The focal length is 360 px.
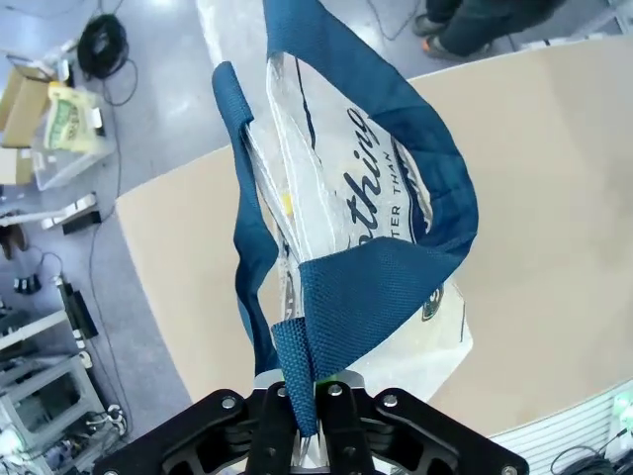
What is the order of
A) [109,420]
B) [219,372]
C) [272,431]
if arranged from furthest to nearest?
1. [109,420]
2. [219,372]
3. [272,431]

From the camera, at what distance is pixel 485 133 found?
46.7cm

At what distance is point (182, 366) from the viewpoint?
24.46 inches

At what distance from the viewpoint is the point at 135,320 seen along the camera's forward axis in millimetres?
1525

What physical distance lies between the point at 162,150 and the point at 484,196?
1302 millimetres

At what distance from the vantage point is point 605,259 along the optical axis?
473 mm

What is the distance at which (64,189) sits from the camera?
58.01 inches

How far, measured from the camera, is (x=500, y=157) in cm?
47.2

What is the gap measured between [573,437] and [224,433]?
0.937 m

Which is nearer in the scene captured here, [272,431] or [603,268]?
[272,431]

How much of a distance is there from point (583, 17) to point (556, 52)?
3.620ft

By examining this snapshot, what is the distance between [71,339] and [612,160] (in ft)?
7.509

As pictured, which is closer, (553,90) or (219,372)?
(553,90)

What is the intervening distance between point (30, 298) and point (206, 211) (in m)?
1.994

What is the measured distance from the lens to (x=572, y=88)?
1.387 ft

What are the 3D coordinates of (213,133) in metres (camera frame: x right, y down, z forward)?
(-0.431, -0.482, 1.293)

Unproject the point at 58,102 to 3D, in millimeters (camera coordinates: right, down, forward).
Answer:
(-1118, -651, 1114)

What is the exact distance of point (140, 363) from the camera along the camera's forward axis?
1.573m

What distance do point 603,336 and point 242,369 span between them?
0.664m

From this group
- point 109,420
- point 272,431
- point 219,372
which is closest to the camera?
point 272,431

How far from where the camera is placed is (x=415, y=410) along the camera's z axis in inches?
3.85

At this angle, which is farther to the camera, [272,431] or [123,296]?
[123,296]

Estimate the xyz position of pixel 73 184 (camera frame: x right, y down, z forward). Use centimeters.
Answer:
(-125.0, -36.0, 146.0)
